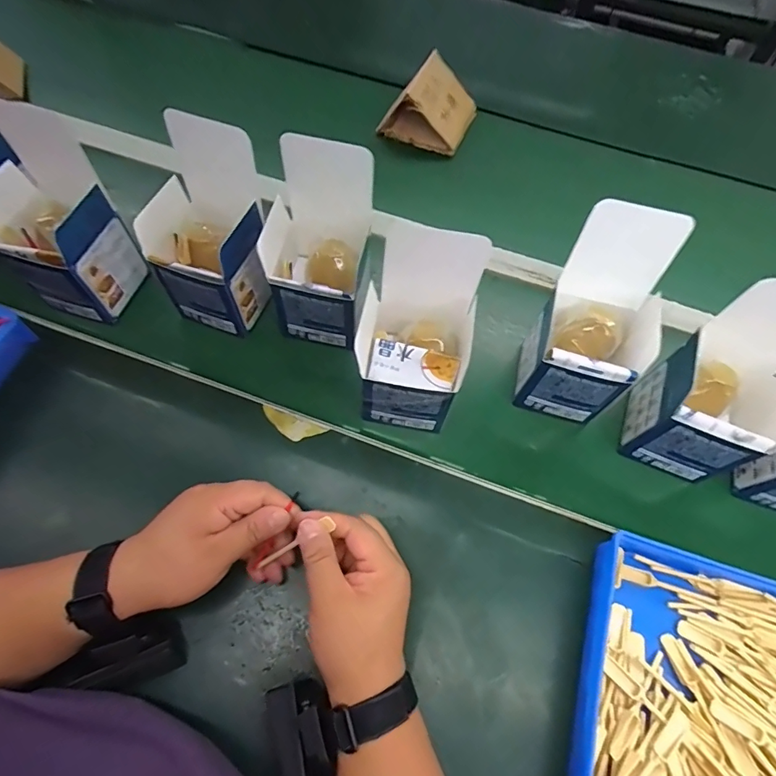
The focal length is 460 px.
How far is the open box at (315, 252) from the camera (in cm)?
44.0
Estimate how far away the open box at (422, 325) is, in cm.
40.2
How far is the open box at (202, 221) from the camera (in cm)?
44.7
